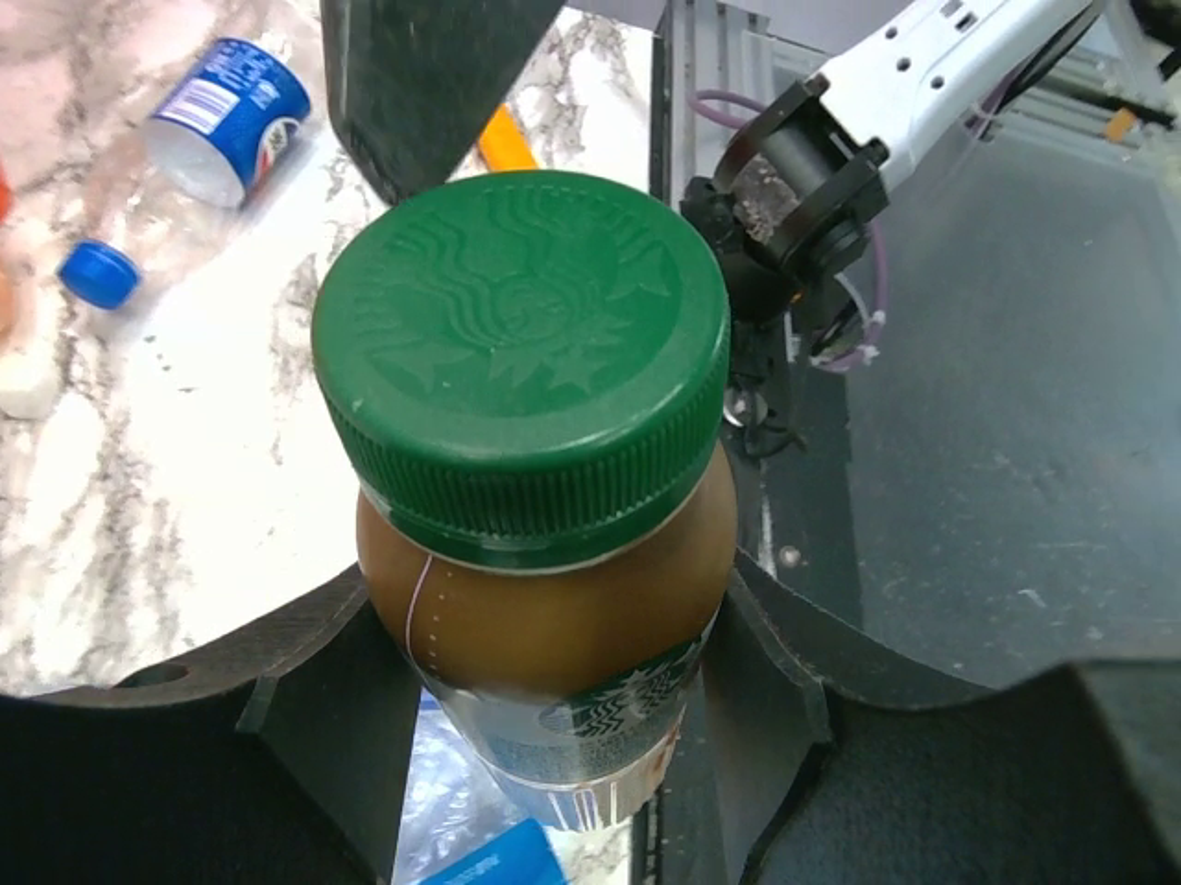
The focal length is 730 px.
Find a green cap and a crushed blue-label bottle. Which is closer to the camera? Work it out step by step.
Green cap: at (523, 327), depth: about 6.6 cm
Crushed blue-label bottle: at (240, 96), depth: about 39.3 cm
Comparison: 6.6 < 39.3
Answer: green cap
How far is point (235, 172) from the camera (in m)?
0.390
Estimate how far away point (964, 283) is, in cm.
57.1
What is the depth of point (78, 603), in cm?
32.1
